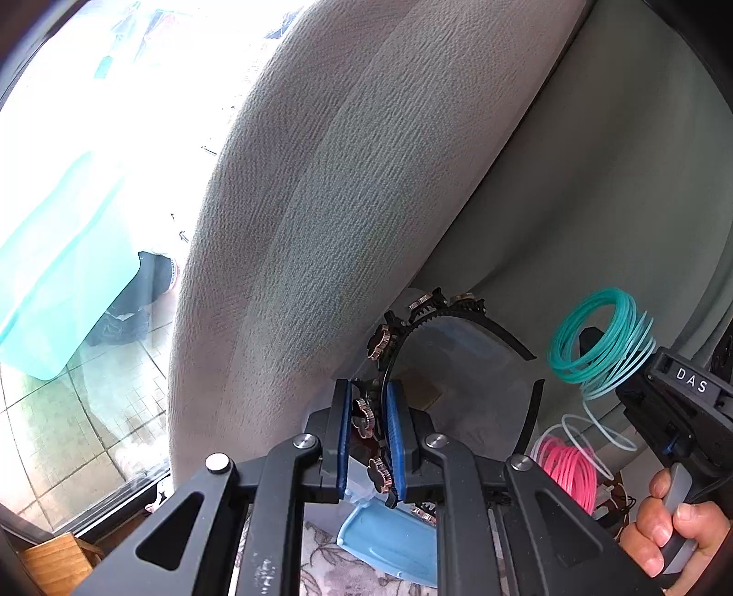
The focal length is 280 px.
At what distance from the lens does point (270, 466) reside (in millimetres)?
64

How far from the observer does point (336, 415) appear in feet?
0.30

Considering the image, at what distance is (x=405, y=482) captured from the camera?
0.06 meters

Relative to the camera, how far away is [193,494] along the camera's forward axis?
52mm

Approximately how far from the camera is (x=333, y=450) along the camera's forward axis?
0.07m

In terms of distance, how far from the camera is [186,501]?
1.93 inches

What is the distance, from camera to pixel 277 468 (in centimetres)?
6.4

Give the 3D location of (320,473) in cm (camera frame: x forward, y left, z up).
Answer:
(6.8, 1.2, -4.4)

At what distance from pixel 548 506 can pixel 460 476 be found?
0.088 ft

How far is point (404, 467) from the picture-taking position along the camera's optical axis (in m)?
0.07

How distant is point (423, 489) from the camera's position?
63 mm

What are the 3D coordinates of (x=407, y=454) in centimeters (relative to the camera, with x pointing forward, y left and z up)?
(7.1, -1.2, -3.9)

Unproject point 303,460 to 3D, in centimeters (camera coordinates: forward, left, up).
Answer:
(7.0, 1.7, -4.1)
